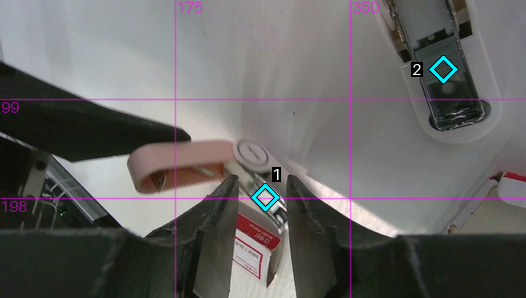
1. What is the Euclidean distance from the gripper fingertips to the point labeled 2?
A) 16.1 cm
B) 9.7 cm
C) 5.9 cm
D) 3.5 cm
B)
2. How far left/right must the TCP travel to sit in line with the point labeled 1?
right 0.2 cm
